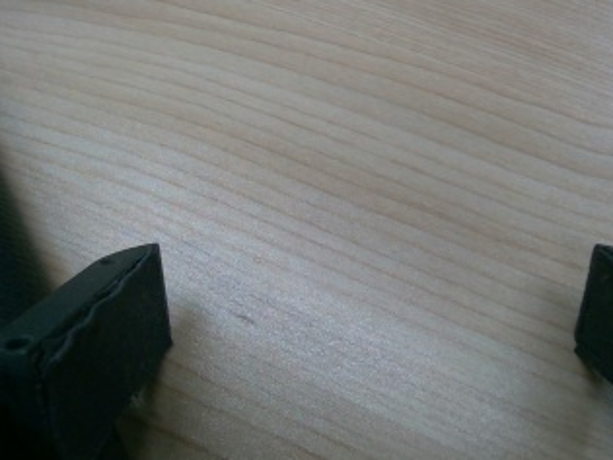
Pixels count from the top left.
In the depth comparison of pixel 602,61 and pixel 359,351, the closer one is pixel 359,351.
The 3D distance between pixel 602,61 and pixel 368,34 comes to 7.5 cm.
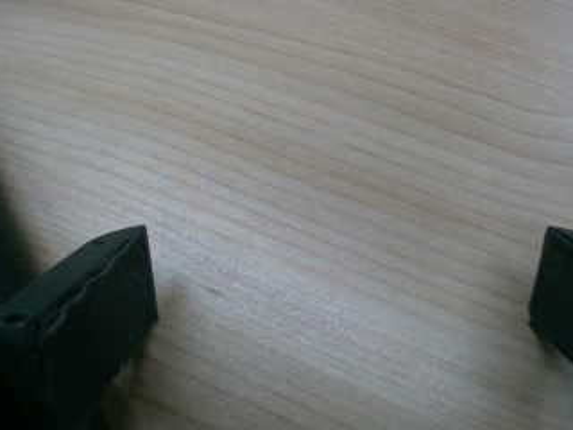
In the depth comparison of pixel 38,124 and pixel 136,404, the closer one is pixel 136,404.
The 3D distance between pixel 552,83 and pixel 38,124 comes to 16.7 cm.
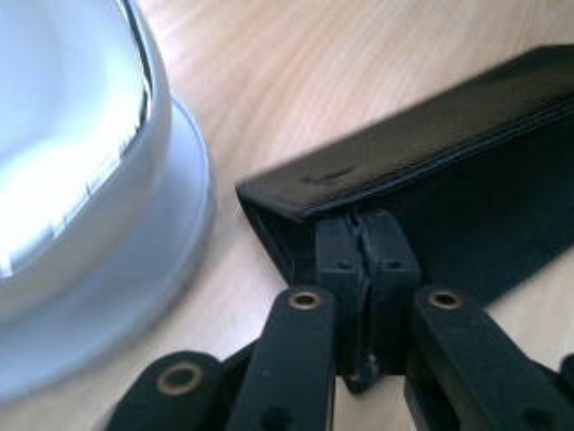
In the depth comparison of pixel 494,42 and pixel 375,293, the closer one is pixel 375,293.
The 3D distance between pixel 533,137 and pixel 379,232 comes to 15.5 cm.
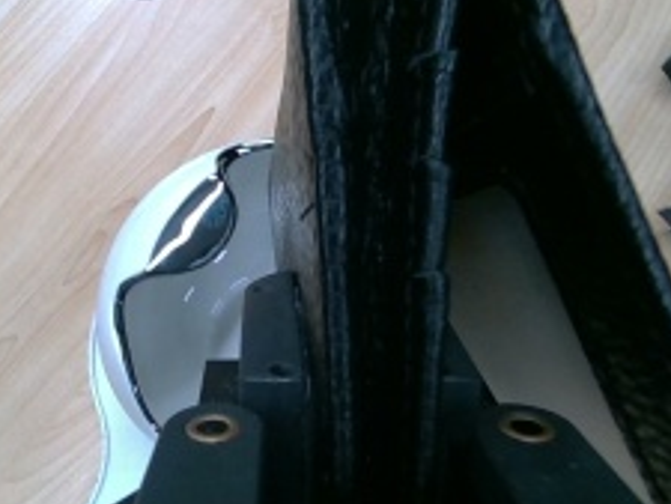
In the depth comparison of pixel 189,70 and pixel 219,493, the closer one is pixel 219,493.
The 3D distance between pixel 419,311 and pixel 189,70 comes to 35.0 cm.
